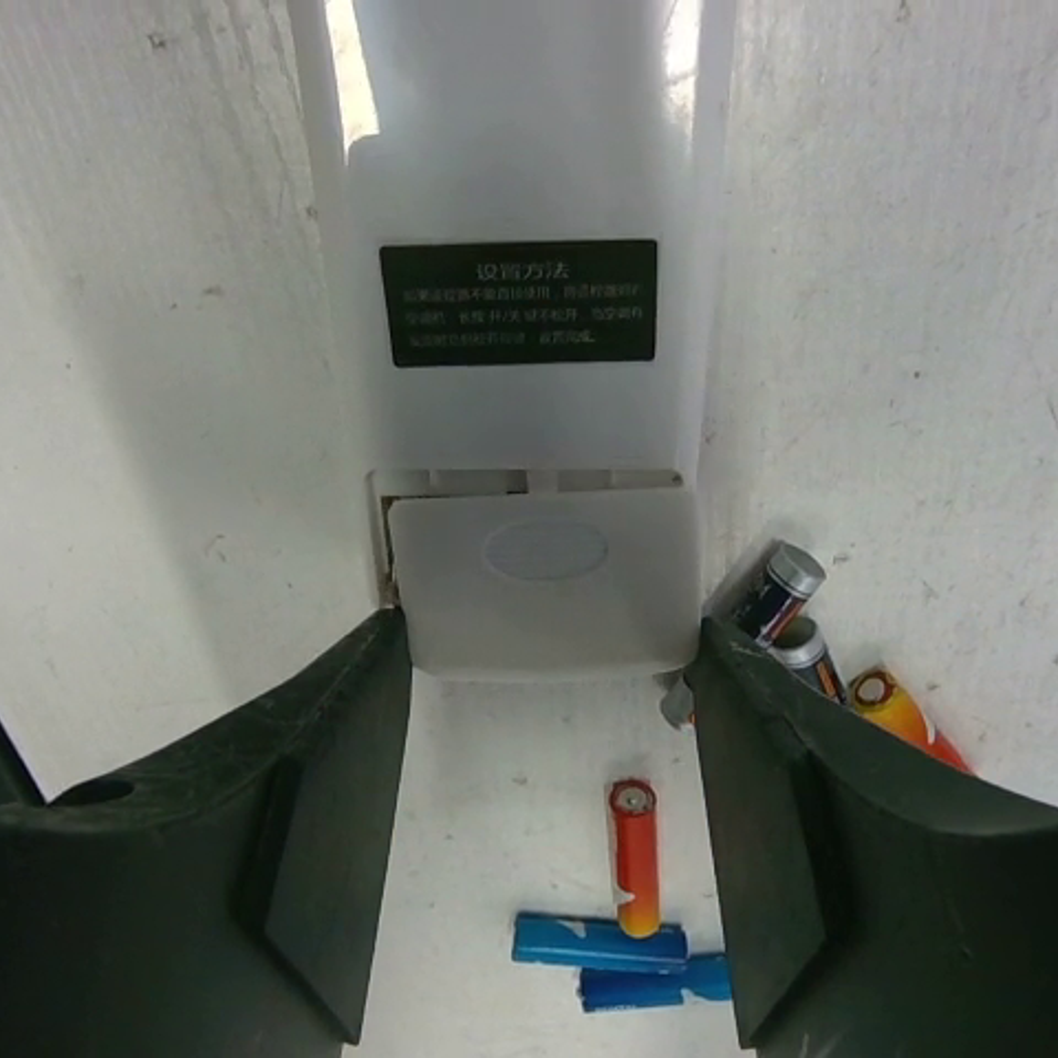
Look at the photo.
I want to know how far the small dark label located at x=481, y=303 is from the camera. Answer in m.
Depth: 0.116 m.
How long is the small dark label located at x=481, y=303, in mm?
That's around 36 mm.
